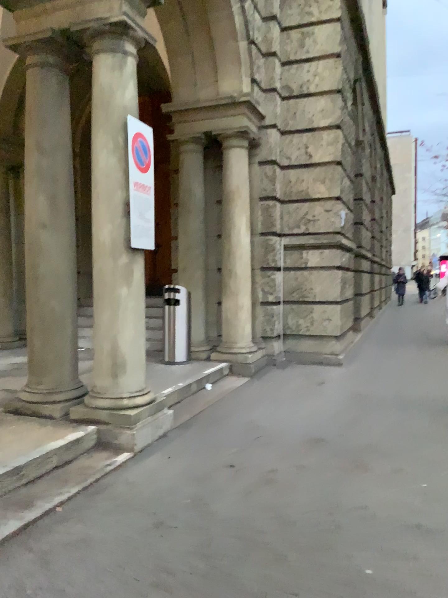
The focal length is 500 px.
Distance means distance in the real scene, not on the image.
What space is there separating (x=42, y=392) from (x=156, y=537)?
2.02m

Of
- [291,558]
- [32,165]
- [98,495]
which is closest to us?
[291,558]

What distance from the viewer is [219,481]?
3.23 metres

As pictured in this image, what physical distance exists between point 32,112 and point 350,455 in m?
3.67

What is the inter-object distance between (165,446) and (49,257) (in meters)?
1.82

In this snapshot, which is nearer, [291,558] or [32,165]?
[291,558]

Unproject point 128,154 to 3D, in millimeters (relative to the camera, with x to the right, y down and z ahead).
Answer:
(-738, -1076, 3865)

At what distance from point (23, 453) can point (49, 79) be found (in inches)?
116

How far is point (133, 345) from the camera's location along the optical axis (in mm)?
3930

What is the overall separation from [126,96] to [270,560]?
3355 mm

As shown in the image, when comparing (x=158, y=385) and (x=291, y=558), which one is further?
(x=158, y=385)

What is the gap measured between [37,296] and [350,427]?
2875mm

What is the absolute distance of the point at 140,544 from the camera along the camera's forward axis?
2.48 metres

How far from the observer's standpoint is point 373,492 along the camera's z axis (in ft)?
10.0

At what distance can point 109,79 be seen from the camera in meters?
3.86

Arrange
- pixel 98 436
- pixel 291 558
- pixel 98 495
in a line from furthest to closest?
pixel 98 436, pixel 98 495, pixel 291 558

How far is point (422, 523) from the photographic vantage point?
2.70 metres

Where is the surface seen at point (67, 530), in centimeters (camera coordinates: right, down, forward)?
(-81, 124, 260)

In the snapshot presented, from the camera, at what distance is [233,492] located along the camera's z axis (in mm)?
3059

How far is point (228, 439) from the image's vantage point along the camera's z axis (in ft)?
13.2

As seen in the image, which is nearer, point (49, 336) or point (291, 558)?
point (291, 558)

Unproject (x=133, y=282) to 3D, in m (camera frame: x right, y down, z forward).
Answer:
(-0.71, -0.08, 3.91)

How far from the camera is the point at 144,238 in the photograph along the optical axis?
3924 millimetres
